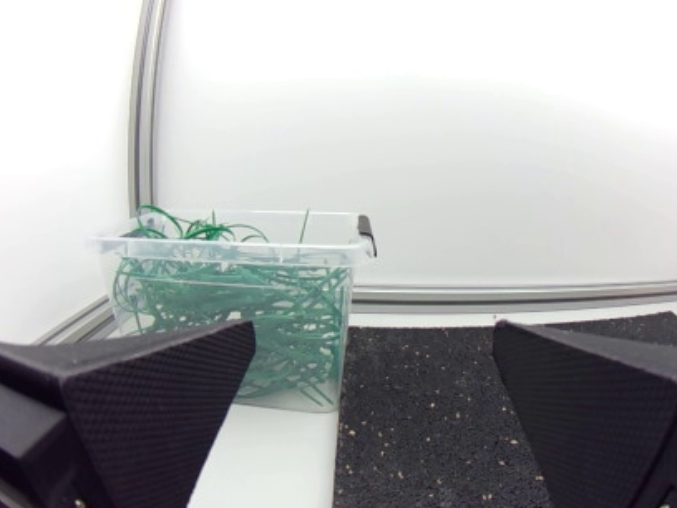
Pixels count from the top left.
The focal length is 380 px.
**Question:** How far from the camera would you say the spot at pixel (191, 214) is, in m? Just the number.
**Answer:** 0.465

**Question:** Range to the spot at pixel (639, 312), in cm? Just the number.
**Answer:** 54.8

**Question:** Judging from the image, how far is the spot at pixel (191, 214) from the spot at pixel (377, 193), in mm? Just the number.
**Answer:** 299

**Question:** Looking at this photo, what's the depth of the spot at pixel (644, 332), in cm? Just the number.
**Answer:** 44.2

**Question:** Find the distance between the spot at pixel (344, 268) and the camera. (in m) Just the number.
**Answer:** 0.295

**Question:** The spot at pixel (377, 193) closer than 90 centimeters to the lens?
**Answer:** Yes

